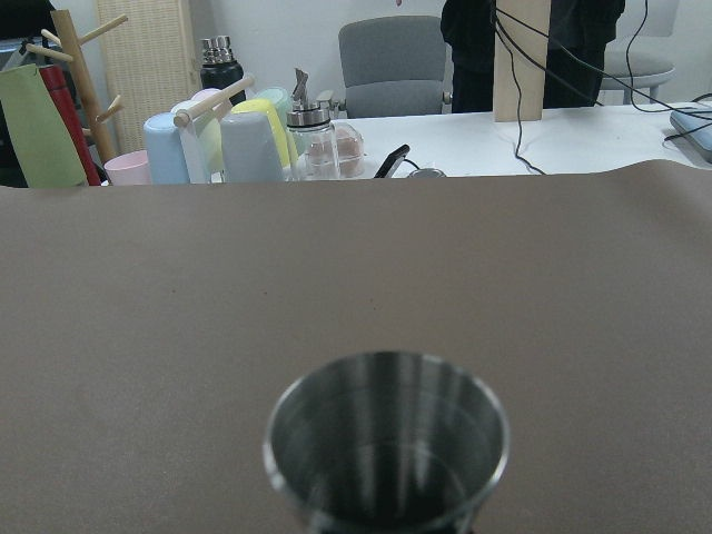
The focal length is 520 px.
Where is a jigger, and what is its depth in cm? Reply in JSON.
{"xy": [386, 442], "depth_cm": 18.0}
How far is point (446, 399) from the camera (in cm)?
17.4
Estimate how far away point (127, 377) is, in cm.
30.7
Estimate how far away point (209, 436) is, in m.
0.261
